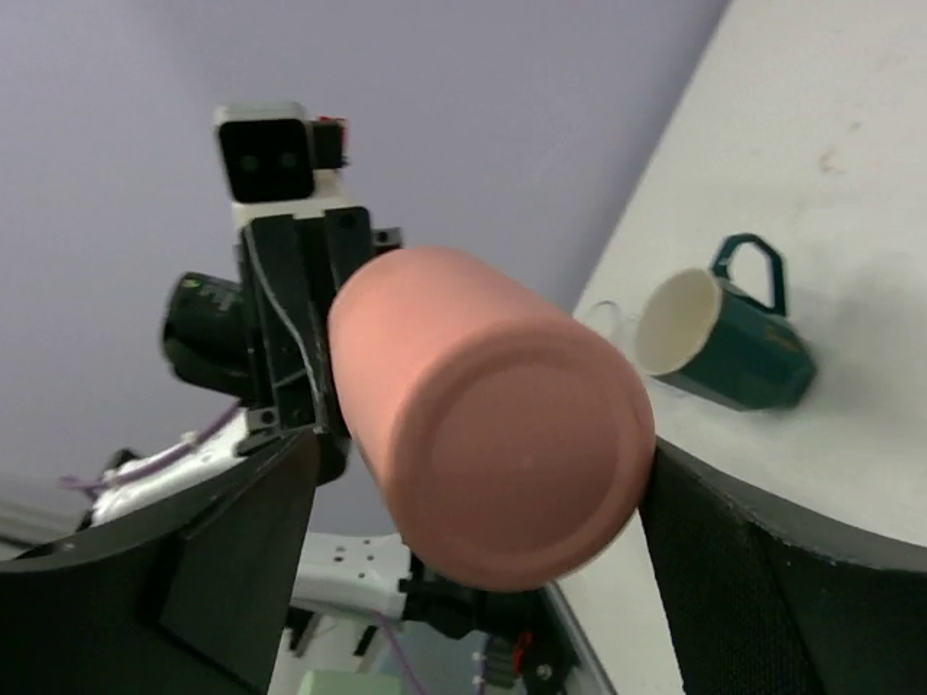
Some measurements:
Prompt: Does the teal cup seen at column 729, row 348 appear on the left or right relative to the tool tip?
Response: right

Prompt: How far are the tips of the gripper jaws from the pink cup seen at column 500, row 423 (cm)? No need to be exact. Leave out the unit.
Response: 4

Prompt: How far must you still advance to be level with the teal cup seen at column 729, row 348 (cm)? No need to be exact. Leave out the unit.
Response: 16

